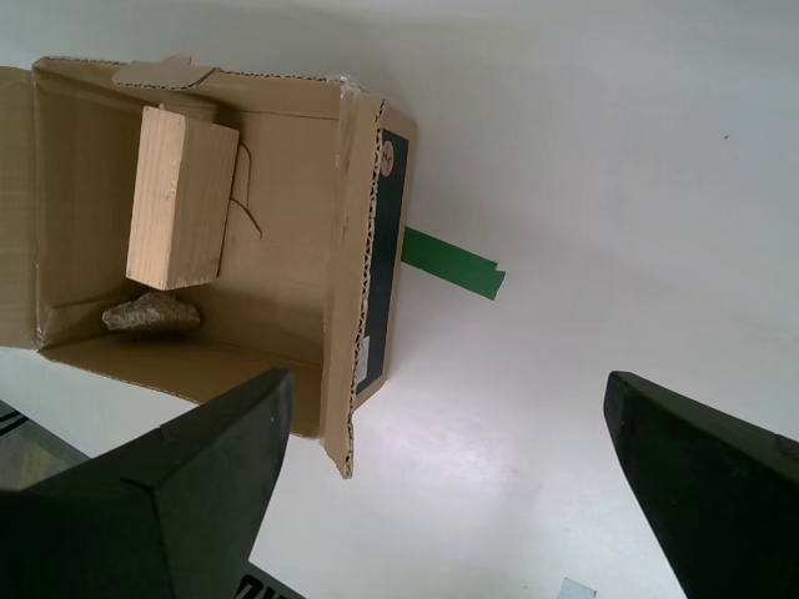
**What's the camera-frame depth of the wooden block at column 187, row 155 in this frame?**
33.1 cm

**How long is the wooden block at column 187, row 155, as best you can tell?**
11.9 cm

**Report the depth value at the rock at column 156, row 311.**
37.7 cm

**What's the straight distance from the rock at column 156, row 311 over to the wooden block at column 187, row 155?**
12.5 cm

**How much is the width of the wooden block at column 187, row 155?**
6.4 cm

